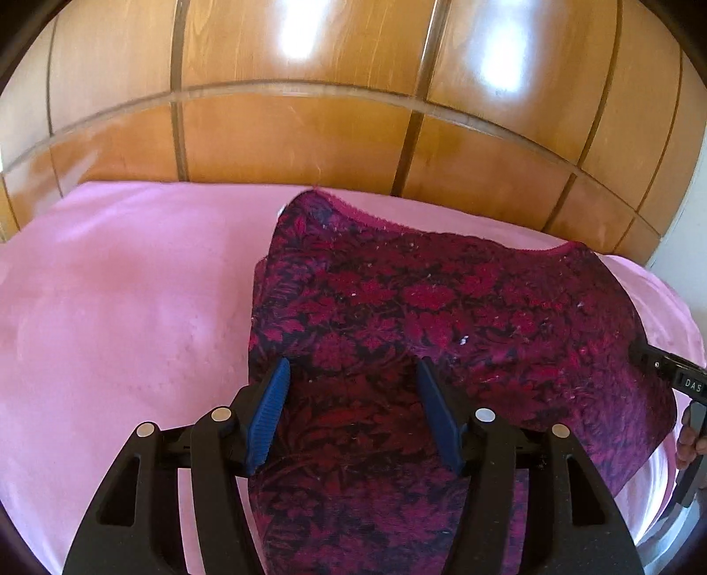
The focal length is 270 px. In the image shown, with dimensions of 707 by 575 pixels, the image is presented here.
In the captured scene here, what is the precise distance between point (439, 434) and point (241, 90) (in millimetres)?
451

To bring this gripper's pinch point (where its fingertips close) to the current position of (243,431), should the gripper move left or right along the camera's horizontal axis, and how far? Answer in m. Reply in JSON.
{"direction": "left", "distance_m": 0.033}

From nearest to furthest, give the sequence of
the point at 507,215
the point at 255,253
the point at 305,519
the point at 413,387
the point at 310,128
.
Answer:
1. the point at 305,519
2. the point at 413,387
3. the point at 255,253
4. the point at 310,128
5. the point at 507,215

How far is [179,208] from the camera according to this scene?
1.011 ft

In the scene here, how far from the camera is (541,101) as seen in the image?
300 mm

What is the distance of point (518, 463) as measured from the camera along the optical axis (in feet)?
0.199

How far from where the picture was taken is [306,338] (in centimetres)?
13.0

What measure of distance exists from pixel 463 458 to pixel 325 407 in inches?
2.56

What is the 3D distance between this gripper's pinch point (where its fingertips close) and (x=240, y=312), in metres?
0.120

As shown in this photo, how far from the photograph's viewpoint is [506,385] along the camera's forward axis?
0.121m

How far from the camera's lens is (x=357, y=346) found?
0.130 meters

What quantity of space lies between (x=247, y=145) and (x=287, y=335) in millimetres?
367

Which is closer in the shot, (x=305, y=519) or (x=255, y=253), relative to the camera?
(x=305, y=519)

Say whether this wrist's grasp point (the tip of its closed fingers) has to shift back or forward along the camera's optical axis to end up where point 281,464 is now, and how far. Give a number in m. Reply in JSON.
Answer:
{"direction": "back", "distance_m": 0.039}

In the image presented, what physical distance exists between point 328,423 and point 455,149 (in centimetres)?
45.0

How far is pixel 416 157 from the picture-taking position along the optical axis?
1.313ft

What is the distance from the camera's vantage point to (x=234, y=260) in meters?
0.249

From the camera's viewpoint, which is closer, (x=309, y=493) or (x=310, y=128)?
(x=309, y=493)

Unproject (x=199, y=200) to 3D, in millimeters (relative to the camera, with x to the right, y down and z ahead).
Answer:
(-219, -130, 328)

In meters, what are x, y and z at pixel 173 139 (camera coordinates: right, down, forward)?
(-0.294, -0.251, 0.323)

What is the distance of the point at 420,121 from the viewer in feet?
1.169

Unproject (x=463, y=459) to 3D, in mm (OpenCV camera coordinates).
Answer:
(32, 48, 62)

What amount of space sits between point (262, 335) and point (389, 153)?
37.7 cm

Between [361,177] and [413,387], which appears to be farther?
[361,177]

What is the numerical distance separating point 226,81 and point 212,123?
73 mm

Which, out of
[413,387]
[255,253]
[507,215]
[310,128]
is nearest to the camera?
[413,387]

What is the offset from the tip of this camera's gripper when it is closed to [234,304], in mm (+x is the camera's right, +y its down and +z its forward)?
(-98, -23, 81)
